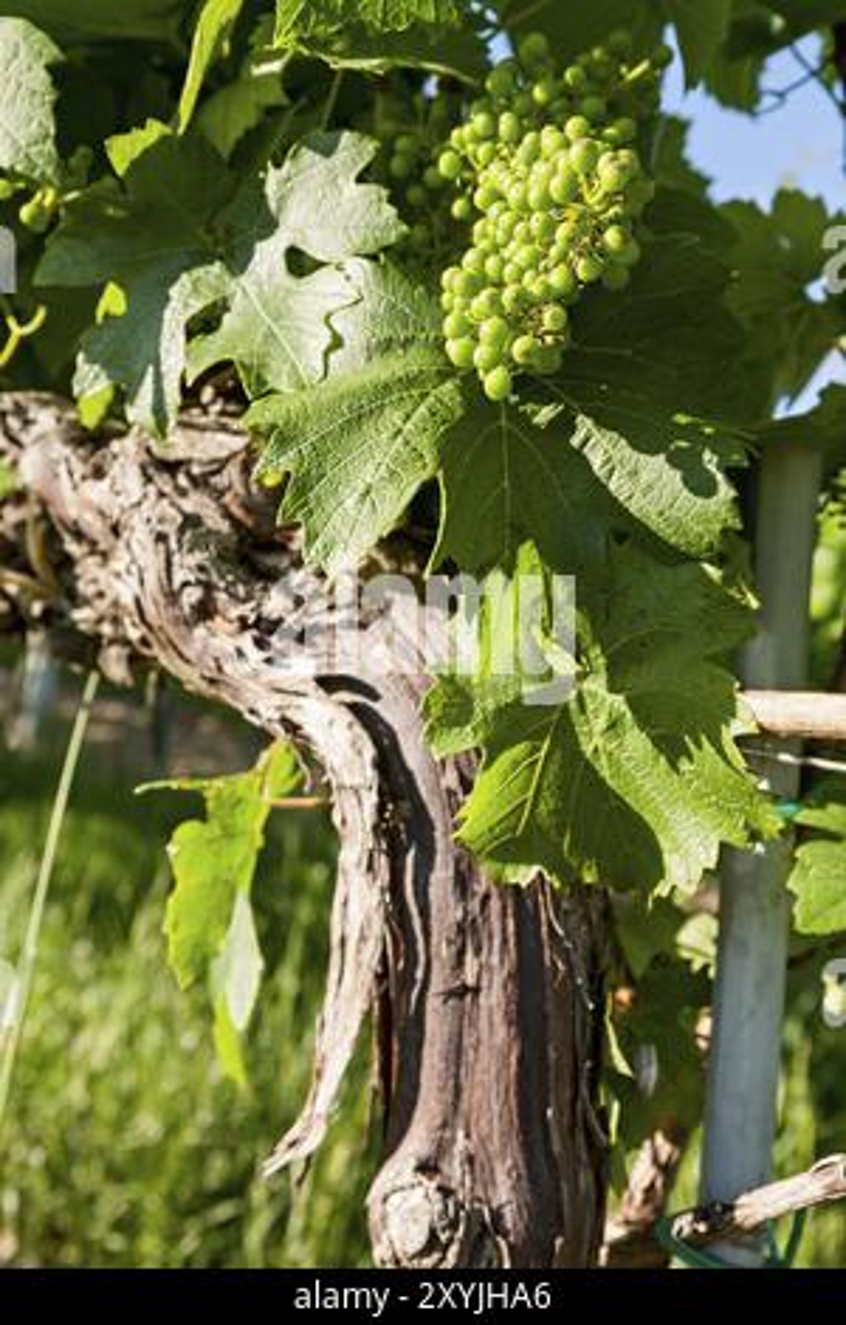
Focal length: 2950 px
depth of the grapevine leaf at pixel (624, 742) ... 99.9 centimeters
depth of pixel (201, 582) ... 113.3 centimeters
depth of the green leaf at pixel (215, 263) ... 103.7 centimeters
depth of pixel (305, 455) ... 96.4 centimeters
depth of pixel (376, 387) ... 97.2 centimeters
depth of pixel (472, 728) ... 98.6 centimeters
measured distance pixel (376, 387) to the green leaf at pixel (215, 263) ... 10.0 centimeters
